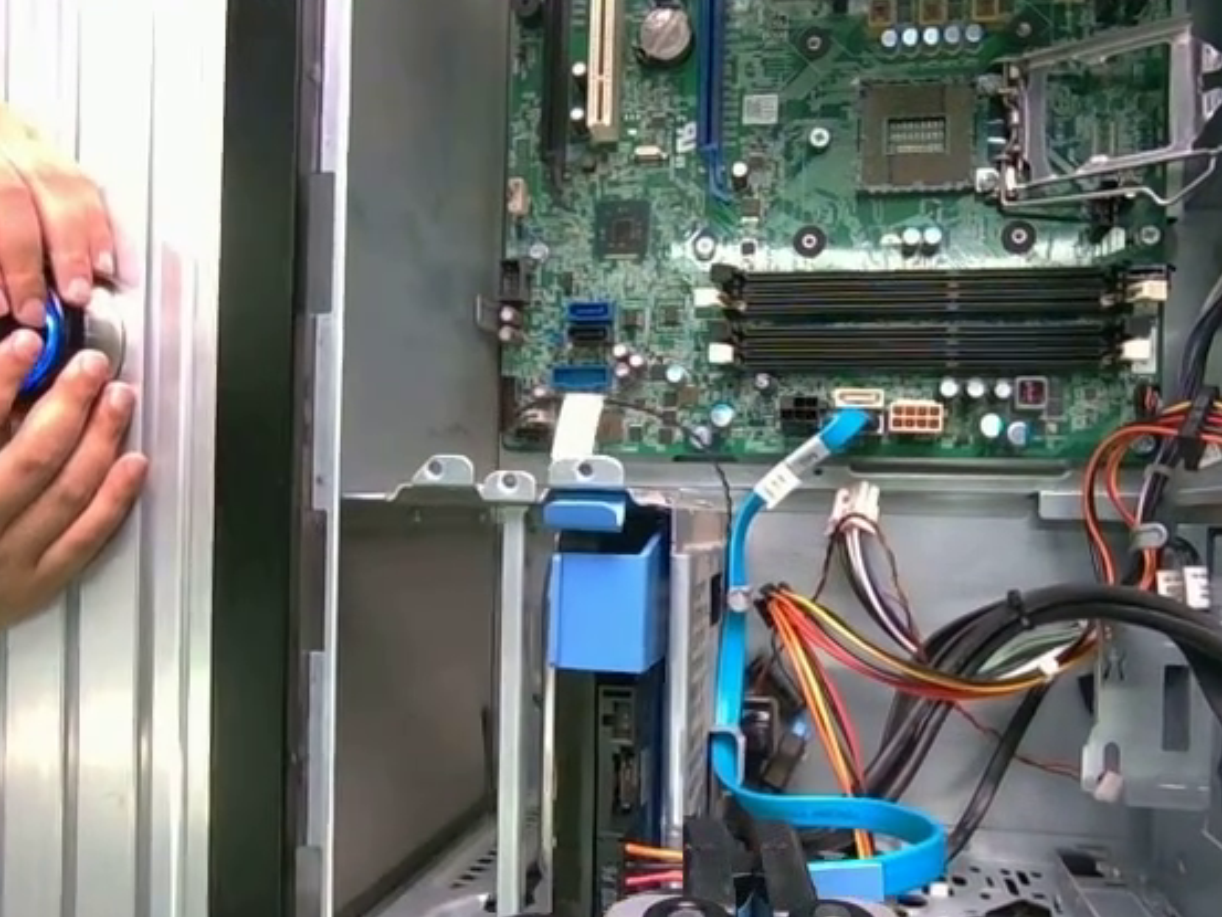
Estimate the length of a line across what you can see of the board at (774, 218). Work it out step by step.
Physical size ≈ 24.2 cm
Edges: (509, 218), (1165, 218)
Apparent size = 1165 - 509 = 656 px
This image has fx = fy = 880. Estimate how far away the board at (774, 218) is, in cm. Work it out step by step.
Distance = focal length · physical size / apparent size = 880 · 24.2 / 656 = 32.5 cm
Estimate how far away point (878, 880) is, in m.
0.157
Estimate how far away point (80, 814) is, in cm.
40.2
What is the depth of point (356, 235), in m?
0.252
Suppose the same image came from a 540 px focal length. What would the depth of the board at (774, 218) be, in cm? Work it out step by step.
Distance = focal length · physical size / apparent size = 540 · 24.2 / 656 = 19.9 cm
